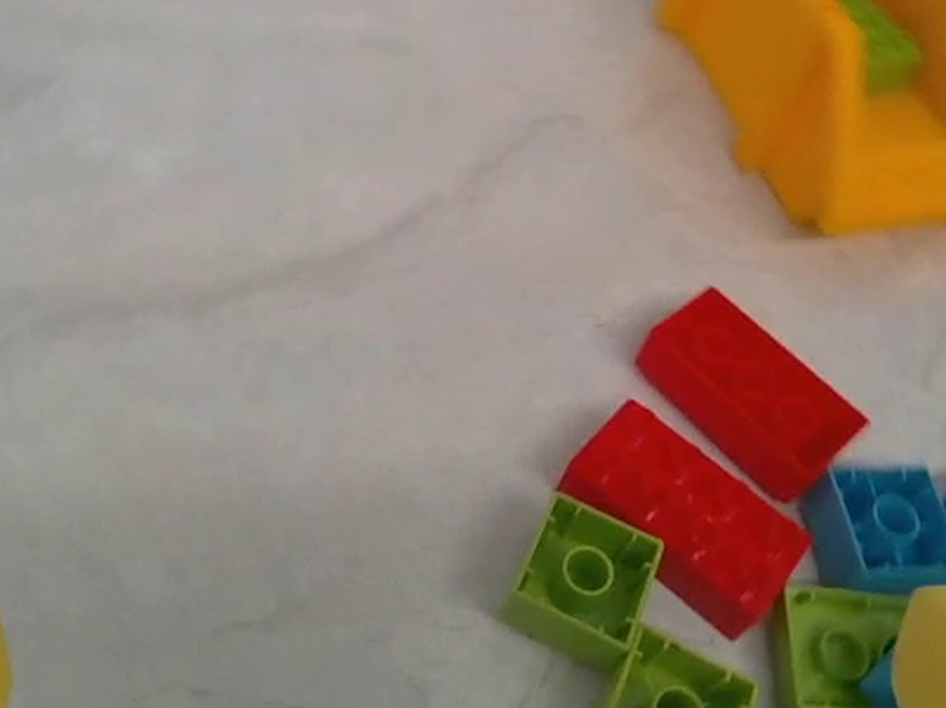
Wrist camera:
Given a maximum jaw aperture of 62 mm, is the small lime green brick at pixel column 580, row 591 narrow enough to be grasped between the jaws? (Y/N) Y
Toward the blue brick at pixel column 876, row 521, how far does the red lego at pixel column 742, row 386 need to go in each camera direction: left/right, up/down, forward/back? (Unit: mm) 29 mm right, 35 mm down, 25 mm back
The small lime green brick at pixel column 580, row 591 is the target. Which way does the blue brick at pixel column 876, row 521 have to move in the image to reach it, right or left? Left
